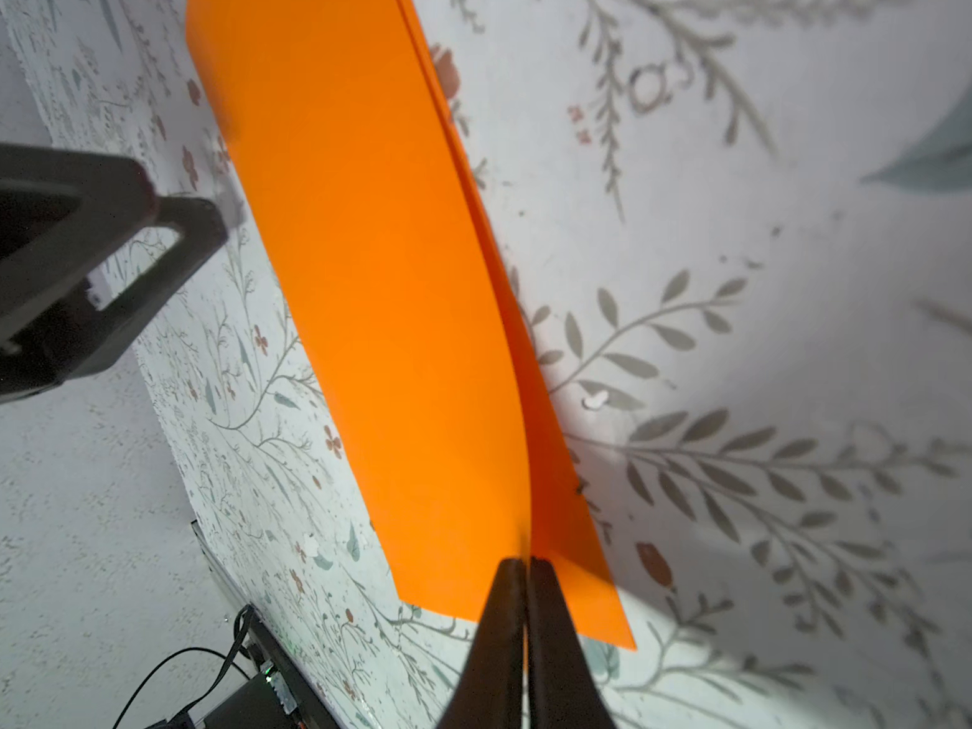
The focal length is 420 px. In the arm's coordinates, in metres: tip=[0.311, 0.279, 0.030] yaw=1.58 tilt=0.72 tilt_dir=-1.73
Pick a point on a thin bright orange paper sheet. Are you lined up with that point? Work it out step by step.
Thin bright orange paper sheet: pixel (312, 58)
Where the gripper would land if it went straight down: (550, 553)
Error right in the picture ≈ -0.075 m
Error up in the picture ≈ 0.107 m
Picture right, in the arm's axes = (cos(yaw), sin(yaw)) = (cos(1.58), sin(1.58)) = (-0.009, 1.000)
Picture up, in the arm's axes = (-sin(yaw), cos(yaw)) = (-1.000, -0.009)
Move = error right × picture right + error up × picture up = -0.075 × (-0.009, 1.000) + 0.107 × (-1.000, -0.009) = (-0.106, -0.076) m
Target = tip + move = (0.311, 0.279) + (-0.106, -0.076) = (0.205, 0.203) m
Distance to move = √((-0.106)² + (-0.076)²) = 0.130 m
Lined up (within 0.02 m)? 0.130 ≥ 0.02, so no
